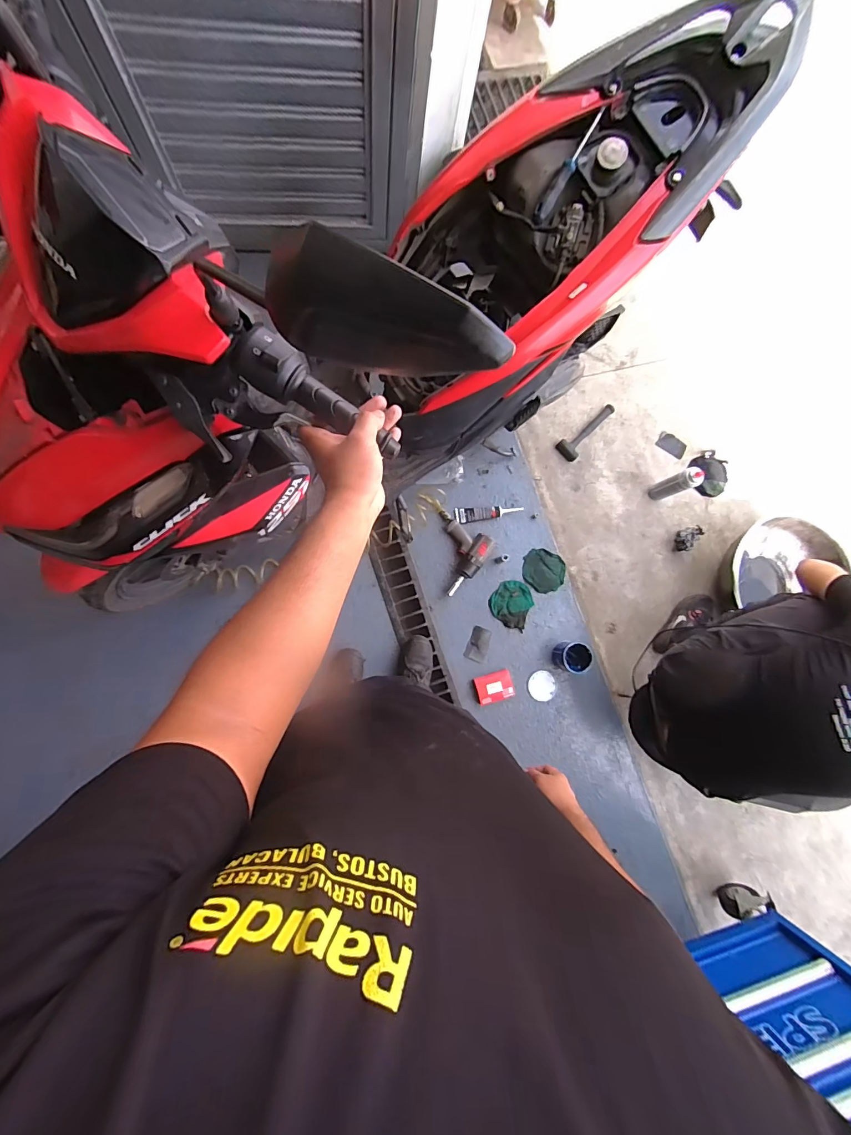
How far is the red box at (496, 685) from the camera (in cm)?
143.4
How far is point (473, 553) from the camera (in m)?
1.429
